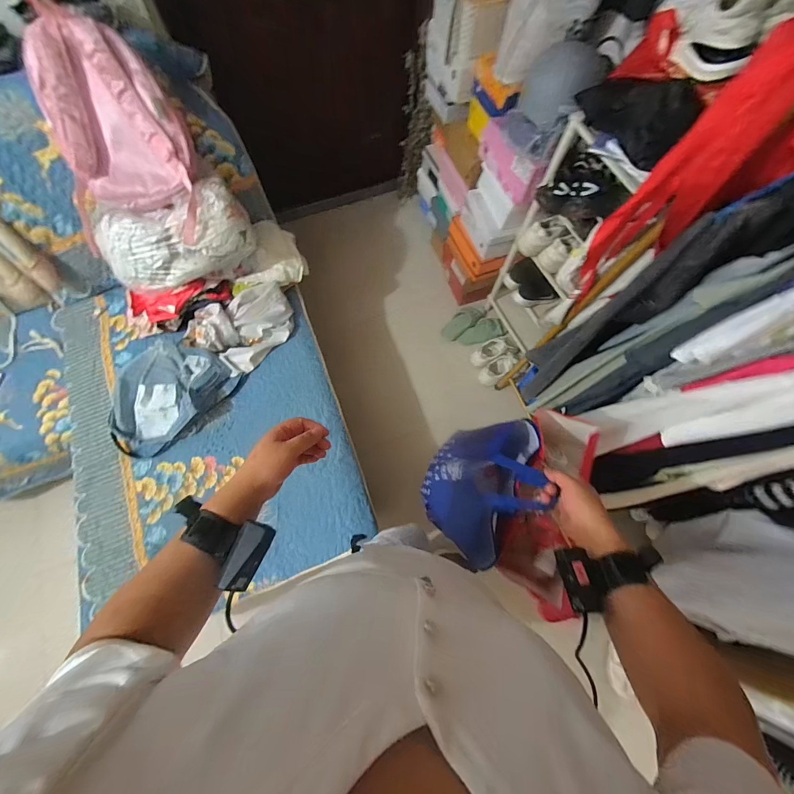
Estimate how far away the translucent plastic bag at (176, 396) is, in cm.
112.4
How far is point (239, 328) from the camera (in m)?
1.110
